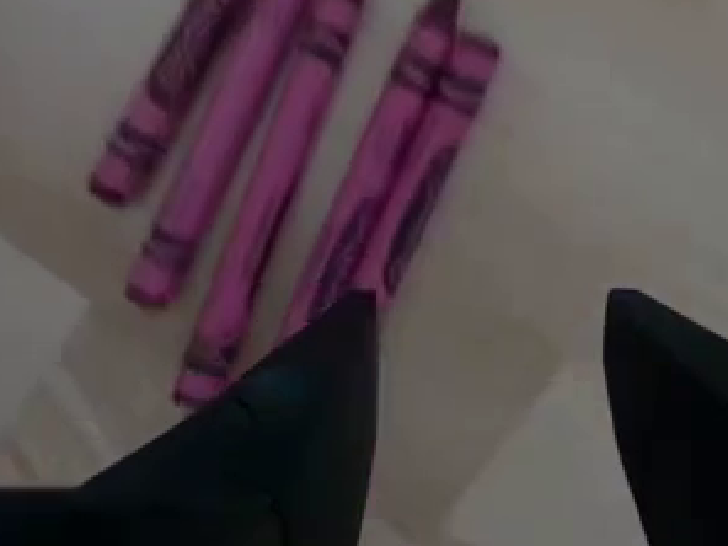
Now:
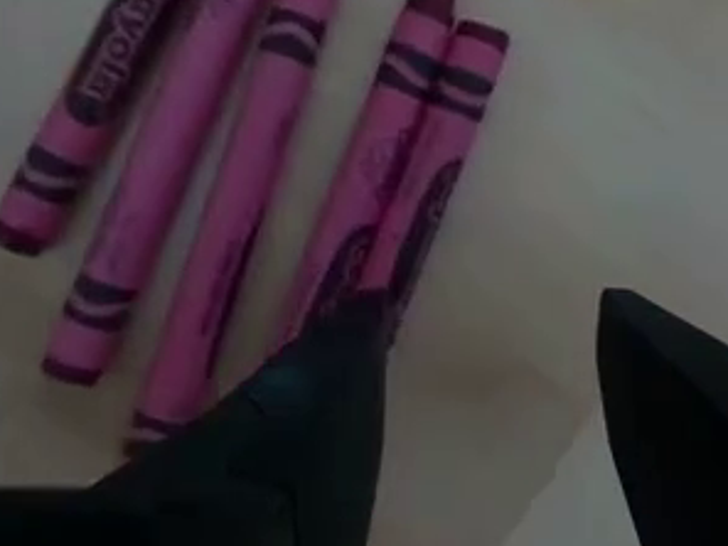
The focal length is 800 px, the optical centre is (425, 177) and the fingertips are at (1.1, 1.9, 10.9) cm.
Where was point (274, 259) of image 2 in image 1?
[304, 218]
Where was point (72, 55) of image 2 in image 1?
[153, 52]
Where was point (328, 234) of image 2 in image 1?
[346, 202]
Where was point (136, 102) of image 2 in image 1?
[201, 90]
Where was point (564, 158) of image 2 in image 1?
[546, 147]
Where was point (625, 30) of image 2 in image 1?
[605, 41]
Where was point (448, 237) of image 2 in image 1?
[445, 207]
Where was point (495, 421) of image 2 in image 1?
[485, 360]
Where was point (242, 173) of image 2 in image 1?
[279, 153]
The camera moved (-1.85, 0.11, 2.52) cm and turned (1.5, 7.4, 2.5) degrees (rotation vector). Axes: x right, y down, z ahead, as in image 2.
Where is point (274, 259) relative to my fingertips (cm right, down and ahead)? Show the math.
Match in image 1: (304, 218)
Lens distortion: small
Corrected for the turn = (304, 218) rotated by (-1.5, -7.4, -2.5) degrees = (198, 248)
Shift in x = 198 − 274 = -76 px
Pixels from centre = 198 − 425 = -227 px
Depth = (focal length × move right − pixels from centre × move ahead) / shift = (800 × (-1.85) − (-227) × 2.52) / (-76) = (-1480 − (-572.04)) / (-76) = -907.96 / (-76) = 11.9 cm
Right of the camera = (x − centre x) × depth / focal length = (274 − 425) × 11.9 / 800 = -2.2 cm
Down from the camera = (y − centre y) × depth / focal length = (259 − 177) × 11.9 / 800 = 1.2 cm
Offset = (right, down, depth) − fingertips = (-2.2, 1.2, 11.9) − (1.1, 1.9, 10.9) = (-3.3, -0.7, 1.0) cm
Between the fingers? maybe
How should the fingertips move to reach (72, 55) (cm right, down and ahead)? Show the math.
Match in image 1: (153, 52)
Lens distortion: small
Corrected for the turn = (153, 52) rotated by (-1.5, -7.4, -2.5) degrees = (28, 82)
Shift in x = 28 − 72 = -44 px
Pixels from centre = 28 − 425 = -397 px
Depth = (focal length × move right − pixels from centre × move ahead) / shift = (800 × (-1.85) − (-397) × 2.52) / (-44) = (-1480 − (-1000.44)) / (-44) = -479.56 / (-44) = 10.9 cm
Right of the camera = (x − centre x) × depth / focal length = (72 − 425) × 10.9 / 800 = -4.8 cm
Down from the camera = (y − centre y) × depth / focal length = (55 − 177) × 10.9 / 800 = -1.7 cm
Offset = (right, down, depth) − fingertips = (-4.8, -1.7, 10.9) − (1.1, 1.9, 10.9) = (-5.9, -3.6, 0.0) cm
Between the fingers? no
